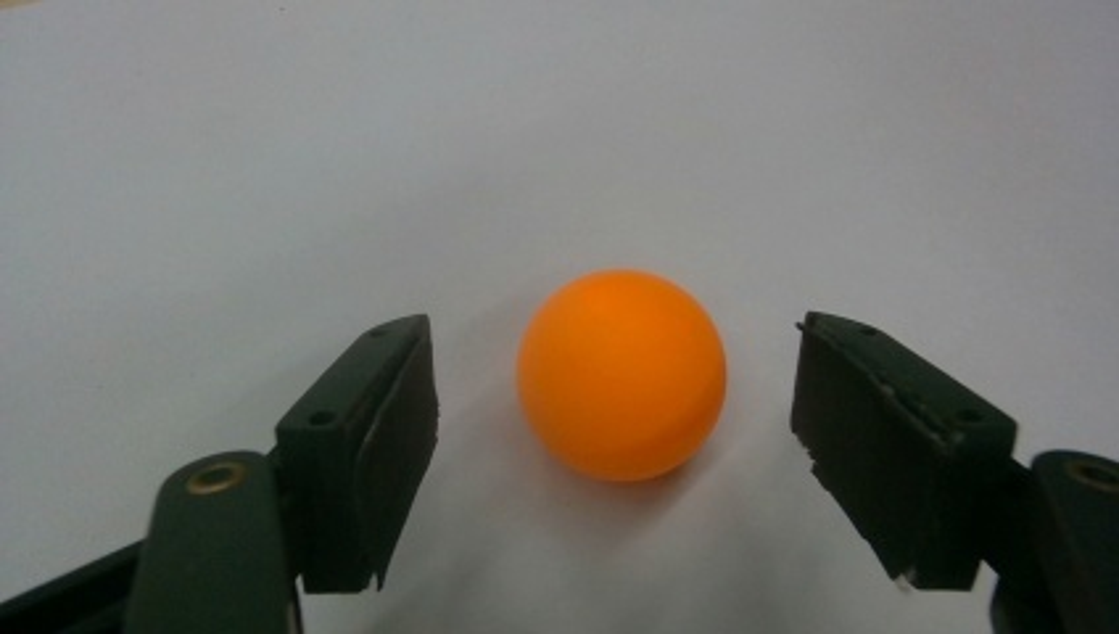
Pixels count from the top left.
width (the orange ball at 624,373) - 38 mm
